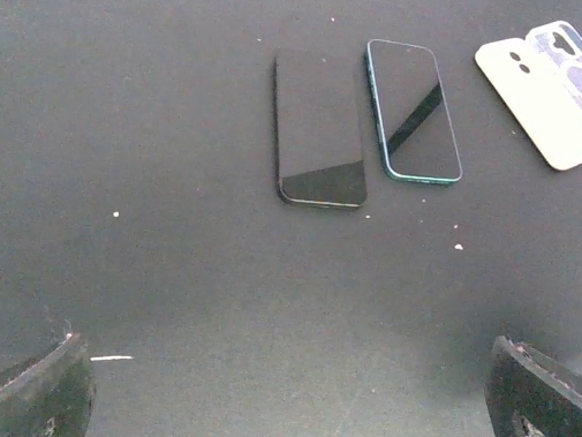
1. Suppose a pointer is wrongly resting on the bare black slab phone at 317,130 instead of the teal-edged phone at 417,143. To fix it, should it slide right or left in the picture?
Right
2. If this image is rotated 90 degrees clockwise, would the teal-edged phone at 417,143 end up below or above the gripper?
Below
